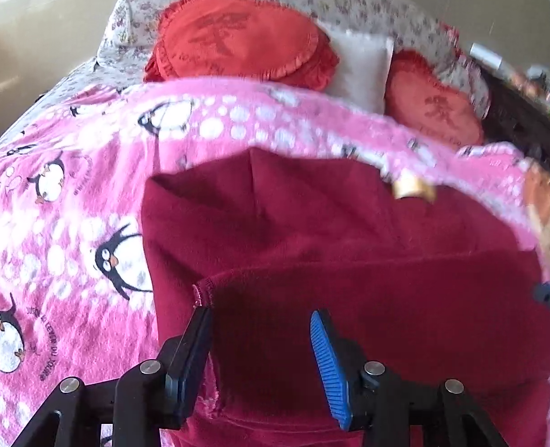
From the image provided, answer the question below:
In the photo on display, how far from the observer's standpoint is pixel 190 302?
0.430 ft

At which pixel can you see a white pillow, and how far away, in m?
(359, 66), 0.584 m

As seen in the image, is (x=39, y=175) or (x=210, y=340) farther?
(x=39, y=175)

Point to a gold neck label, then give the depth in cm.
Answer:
[413, 188], 22.0 cm

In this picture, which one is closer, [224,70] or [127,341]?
[127,341]

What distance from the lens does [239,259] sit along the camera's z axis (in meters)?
0.15

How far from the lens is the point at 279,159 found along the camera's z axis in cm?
17.5

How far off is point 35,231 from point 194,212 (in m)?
0.13

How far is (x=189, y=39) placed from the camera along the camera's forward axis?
48.4cm

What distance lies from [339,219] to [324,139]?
106 millimetres

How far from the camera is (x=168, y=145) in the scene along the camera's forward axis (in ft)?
0.66

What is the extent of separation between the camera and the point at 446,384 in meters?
0.06

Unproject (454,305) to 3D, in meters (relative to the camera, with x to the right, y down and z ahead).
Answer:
(0.129, 0.055, 0.162)

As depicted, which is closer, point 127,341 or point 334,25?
point 127,341

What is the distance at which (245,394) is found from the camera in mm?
102

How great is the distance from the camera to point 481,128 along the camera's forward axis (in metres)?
0.71

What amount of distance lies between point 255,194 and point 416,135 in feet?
0.96

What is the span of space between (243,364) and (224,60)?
54.0 cm

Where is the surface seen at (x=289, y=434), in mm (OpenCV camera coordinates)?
(9, 102, 108)

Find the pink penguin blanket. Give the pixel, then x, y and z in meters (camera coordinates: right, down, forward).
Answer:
[38, 225], at (-0.175, -0.004, 0.152)

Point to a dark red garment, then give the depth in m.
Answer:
[354, 270], 0.150 m
